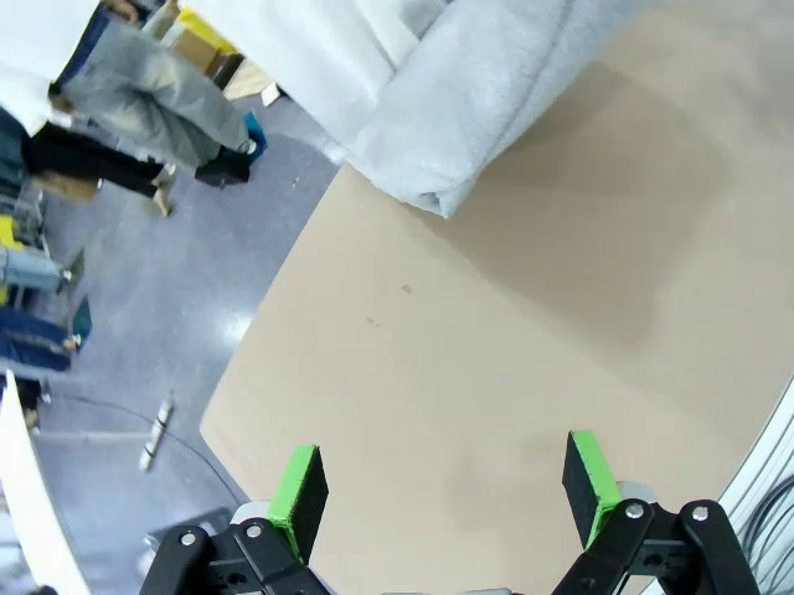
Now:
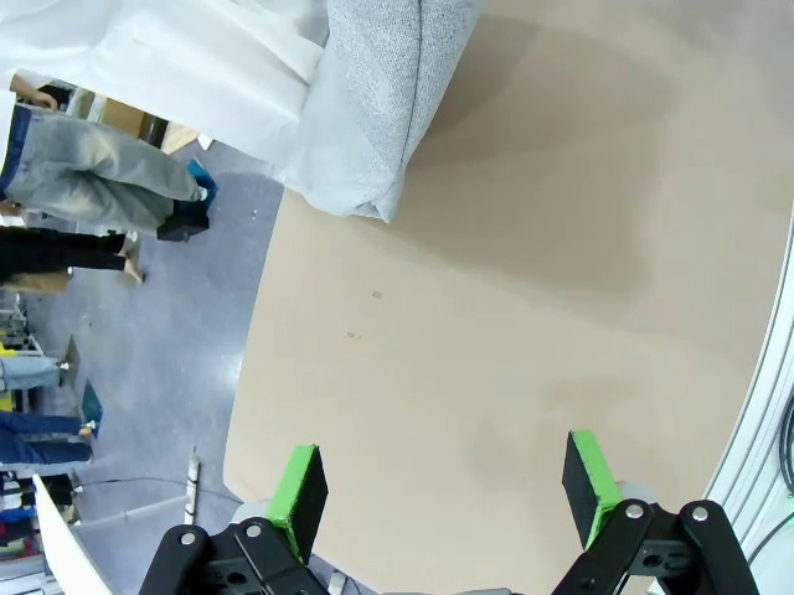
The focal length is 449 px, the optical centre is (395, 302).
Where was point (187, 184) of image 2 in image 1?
[239, 133]
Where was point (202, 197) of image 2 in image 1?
[250, 151]
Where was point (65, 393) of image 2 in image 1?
[59, 301]
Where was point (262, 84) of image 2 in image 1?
[352, 56]
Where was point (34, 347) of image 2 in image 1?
[42, 248]
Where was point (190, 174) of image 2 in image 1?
[244, 124]
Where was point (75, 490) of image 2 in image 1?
[42, 397]
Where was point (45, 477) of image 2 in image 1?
[18, 378]
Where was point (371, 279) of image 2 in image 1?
[405, 272]
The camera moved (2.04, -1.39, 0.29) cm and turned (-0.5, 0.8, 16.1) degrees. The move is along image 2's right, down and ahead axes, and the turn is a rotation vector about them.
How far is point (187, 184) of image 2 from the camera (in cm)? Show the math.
Match in image 1: (239, 133)
Lens distortion: too large to triangulate
Depth: about 191.8 cm
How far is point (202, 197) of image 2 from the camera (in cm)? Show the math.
Match in image 1: (250, 151)
Lens distortion: too large to triangulate
Depth: about 199.1 cm
